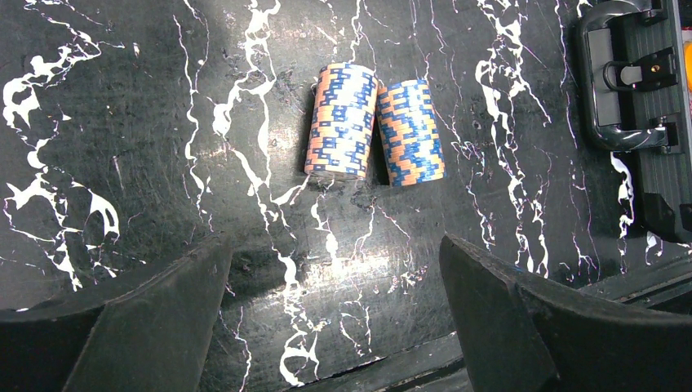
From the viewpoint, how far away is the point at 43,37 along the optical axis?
196 mm

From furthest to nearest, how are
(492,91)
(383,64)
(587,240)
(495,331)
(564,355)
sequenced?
1. (587,240)
2. (492,91)
3. (383,64)
4. (495,331)
5. (564,355)

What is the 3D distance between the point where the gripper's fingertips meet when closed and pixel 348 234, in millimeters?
103

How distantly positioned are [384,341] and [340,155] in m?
0.143

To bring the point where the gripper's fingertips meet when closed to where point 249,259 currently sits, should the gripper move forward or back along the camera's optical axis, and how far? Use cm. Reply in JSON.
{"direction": "forward", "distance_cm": 8.0}

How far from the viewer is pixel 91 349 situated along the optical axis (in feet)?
0.218

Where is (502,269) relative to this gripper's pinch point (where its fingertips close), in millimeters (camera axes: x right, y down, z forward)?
(49, 3, -48)

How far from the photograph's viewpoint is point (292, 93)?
242mm

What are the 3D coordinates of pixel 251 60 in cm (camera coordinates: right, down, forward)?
(-5.8, -9.2, 23.4)

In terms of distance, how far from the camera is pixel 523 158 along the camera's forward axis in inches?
12.11

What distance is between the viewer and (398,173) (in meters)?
0.235

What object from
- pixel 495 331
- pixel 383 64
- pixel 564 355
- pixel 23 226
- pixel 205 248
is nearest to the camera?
pixel 564 355

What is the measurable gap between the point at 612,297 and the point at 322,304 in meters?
0.294

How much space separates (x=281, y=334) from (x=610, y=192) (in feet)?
1.108

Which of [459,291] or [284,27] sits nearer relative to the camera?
[459,291]

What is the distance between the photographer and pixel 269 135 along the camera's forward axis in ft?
0.775

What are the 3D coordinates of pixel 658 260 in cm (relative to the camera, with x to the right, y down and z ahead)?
(33.2, 6.3, 36.3)

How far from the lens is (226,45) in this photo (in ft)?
0.751

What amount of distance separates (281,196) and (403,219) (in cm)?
9.4

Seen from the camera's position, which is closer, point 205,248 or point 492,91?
point 205,248

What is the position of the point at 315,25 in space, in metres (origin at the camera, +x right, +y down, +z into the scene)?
(-0.017, -0.123, 0.249)

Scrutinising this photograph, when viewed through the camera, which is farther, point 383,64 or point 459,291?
point 383,64

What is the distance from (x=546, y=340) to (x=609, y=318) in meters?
0.015

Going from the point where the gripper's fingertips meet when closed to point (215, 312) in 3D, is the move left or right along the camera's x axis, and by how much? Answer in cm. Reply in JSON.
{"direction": "left", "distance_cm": 4.5}

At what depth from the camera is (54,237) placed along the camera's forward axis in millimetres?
195

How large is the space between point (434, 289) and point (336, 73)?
0.175 metres

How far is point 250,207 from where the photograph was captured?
231 mm
